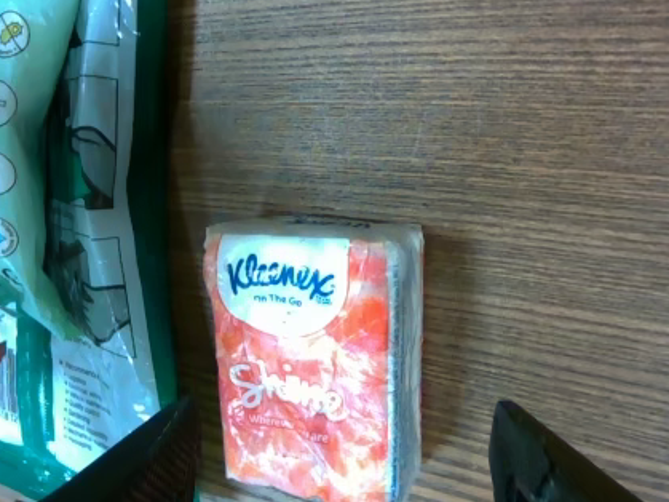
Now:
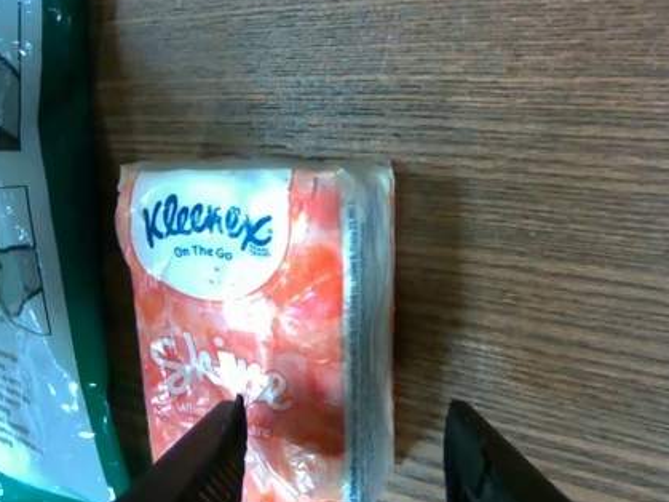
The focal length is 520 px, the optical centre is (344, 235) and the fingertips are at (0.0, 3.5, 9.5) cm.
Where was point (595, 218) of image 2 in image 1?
[579, 274]
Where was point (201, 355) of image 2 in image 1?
[272, 378]
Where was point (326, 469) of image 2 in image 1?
[373, 466]
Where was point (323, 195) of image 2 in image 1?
[374, 260]
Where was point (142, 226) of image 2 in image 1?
[227, 277]
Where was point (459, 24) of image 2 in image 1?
[474, 124]
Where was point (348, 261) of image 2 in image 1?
[393, 310]
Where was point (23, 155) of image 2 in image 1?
[115, 212]
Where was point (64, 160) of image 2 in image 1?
[143, 213]
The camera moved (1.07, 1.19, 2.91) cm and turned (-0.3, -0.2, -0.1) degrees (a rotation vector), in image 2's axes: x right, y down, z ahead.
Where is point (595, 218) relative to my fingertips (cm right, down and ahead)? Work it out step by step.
Same point in image 1: (579, 274)
Lens distortion: small
With the camera's turn undone = (579, 274) rotated by (0.3, 0.2, 0.1) degrees = (581, 272)
Parallax in y = 272 - 218 = 54 px
Pixels from centre = 272 - 235 = 37 px
Depth = (focal length * move down - pixels from centre * move ahead) / parallax = (520 * 1.19 - 37 * 2.91) / 54 = (618.8 - 107.67) / 54 = 511.13 / 54 = 9.5 cm
Right of the camera = (x - centre x) * depth / focal length = (595 - 344) * 9.5 / 520 = 4.6 cm
Down from the camera = (y - centre y) * depth / focal length = (218 - 235) * 9.5 / 520 = -0.3 cm
From the fingertips = (right, down, depth) - fingertips = (4.6, -0.3, 9.5) - (0.0, 3.5, 9.5) = (4.6, -3.8, 0.0) cm
Is that point where the fingertips would close? no
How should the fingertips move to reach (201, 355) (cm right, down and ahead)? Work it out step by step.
Same point in image 1: (272, 378)
Lens distortion: small
With the camera's turn undone = (272, 378) rotated by (0.3, 0.2, 0.1) degrees = (274, 375)
Parallax in x = 274 - 201 = 73 px
Pixels from centre = 274 - 344 = -70 px
Depth = (focal length * move right - pixels from centre * move ahead) / parallax = (520 * 1.07 - (-70) * 2.91) / 73 = (556.4 - (-203.7)) / 73 = 760.1 / 73 = 10.4 cm
Right of the camera = (x - centre x) * depth / focal length = (201 - 344) * 10.4 / 520 = -2.9 cm
Down from the camera = (y - centre y) * depth / focal length = (355 - 235) * 10.4 / 520 = 2.4 cm
From the fingertips = (right, down, depth) - fingertips = (-2.9, 2.4, 10.4) - (0.0, 3.5, 9.5) = (-2.9, -1.1, 0.9) cm
Is that point where the fingertips would close? maybe
